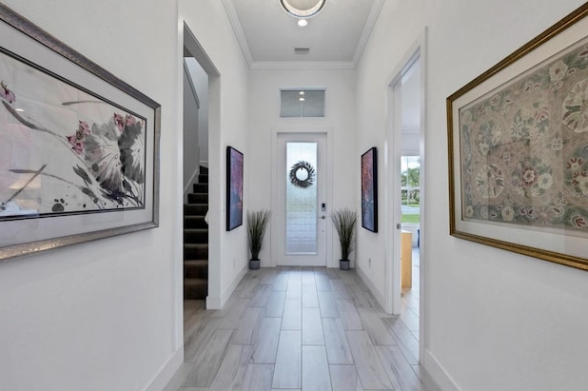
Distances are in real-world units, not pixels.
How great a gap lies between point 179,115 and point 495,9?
1.87 metres

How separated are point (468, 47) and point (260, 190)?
12.0 ft

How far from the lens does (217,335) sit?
2502mm

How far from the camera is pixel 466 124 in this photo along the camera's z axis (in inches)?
60.4

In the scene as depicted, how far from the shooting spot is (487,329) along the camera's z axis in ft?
4.50

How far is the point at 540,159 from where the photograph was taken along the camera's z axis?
106cm

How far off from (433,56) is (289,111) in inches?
124

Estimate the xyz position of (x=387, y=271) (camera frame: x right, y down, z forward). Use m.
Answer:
(0.96, 0.78, 2.97)

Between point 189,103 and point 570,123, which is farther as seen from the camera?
point 189,103

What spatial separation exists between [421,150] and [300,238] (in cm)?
307

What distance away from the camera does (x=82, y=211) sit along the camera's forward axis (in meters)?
1.10

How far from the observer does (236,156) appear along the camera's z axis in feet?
12.2

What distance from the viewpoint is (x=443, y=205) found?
5.89ft

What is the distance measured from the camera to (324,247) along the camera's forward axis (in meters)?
4.84

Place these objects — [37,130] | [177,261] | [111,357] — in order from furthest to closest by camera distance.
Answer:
[177,261], [111,357], [37,130]

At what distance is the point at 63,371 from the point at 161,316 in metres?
0.74

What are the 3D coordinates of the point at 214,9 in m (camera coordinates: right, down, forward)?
(-0.79, -1.84, 2.84)

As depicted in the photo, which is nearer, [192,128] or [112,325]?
[112,325]

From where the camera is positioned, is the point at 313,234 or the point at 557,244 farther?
the point at 313,234

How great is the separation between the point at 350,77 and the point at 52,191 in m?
4.66

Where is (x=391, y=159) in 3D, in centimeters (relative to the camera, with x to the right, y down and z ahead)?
(99, -37, 294)

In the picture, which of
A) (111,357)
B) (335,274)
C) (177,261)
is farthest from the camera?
(335,274)

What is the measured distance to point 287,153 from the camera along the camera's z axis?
489 centimetres
